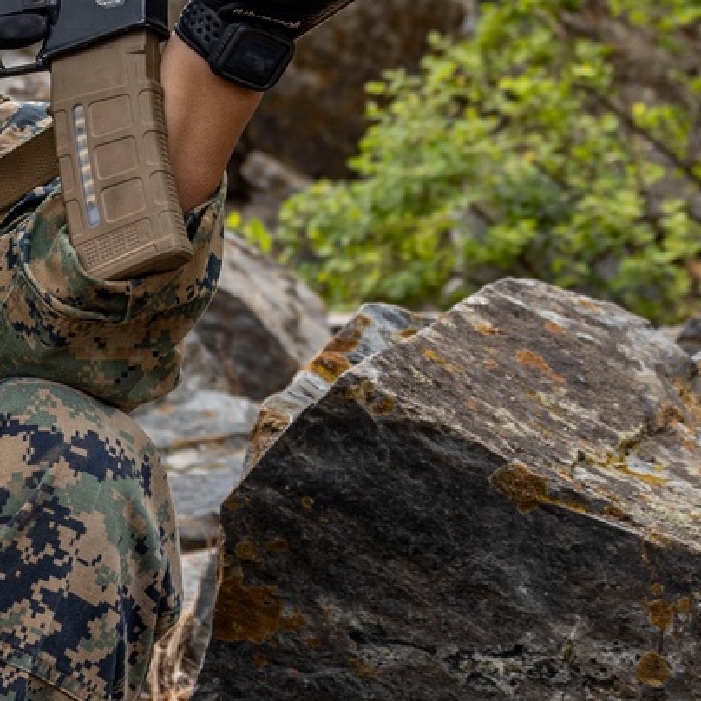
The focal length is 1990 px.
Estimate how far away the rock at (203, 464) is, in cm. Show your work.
Opposite edges: (195, 383), (195, 546)
Physical span ≈ 38.7 cm
Span in pixels = 546 - 383 = 163 px
Depth = focal length * physical span / span in pixels = 1990 * 38.7 / 163 = 472.5 cm
